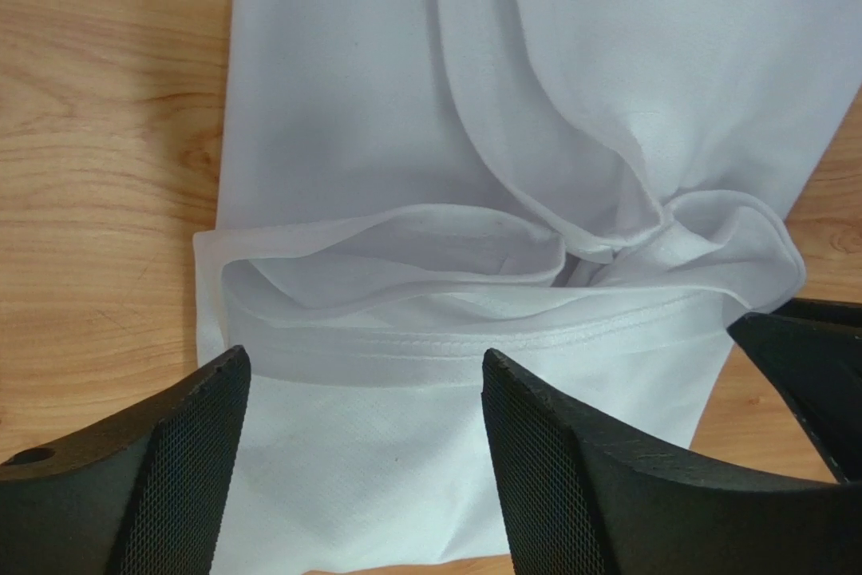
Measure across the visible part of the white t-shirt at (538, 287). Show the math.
Physical size ≈ 22.8 cm
Endpoints: (196, 287), (800, 287)
Size in the image = 800 - 196 = 604 px
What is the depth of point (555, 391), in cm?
10.9
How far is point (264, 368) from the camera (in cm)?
18.5
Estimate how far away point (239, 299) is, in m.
0.17
